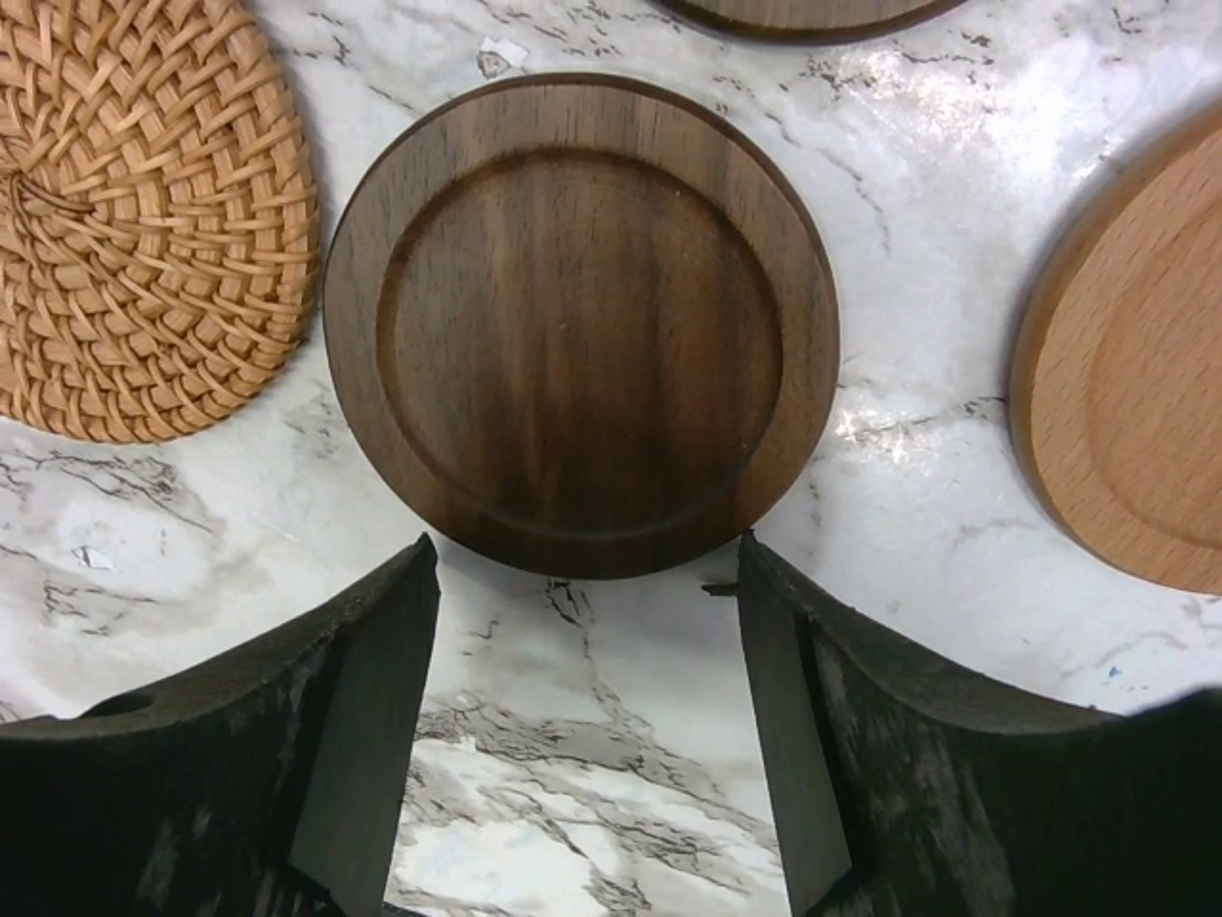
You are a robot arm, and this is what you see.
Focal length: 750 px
Question: Quick one: depth of the woven coaster at (144, 211)? Tell me briefly.
Answer: It's about 4.9 inches away.

Question: I'm about to grab the dark wooden coaster at (579, 325). How wide is it? Tell me briefly.
Answer: 3.4 inches or so.

Question: What's the range from the camera to the tan coaster at (1137, 402)? Tell me briefly.
Answer: Roughly 4.9 inches.

